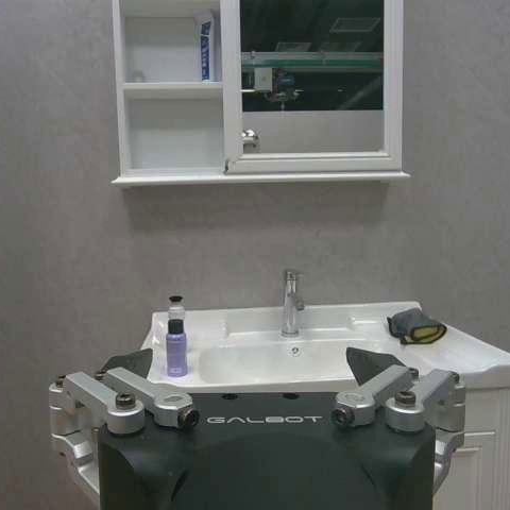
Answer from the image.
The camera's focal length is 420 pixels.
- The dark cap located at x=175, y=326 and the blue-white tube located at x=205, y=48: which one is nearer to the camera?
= dark cap
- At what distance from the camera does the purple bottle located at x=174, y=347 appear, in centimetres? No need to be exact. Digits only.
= 89
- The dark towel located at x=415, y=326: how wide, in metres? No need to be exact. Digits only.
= 0.15
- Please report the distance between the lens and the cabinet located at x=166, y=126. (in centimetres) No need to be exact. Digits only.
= 117
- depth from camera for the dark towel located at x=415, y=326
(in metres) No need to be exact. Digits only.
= 1.08
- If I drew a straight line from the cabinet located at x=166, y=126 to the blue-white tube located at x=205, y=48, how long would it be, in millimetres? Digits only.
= 236
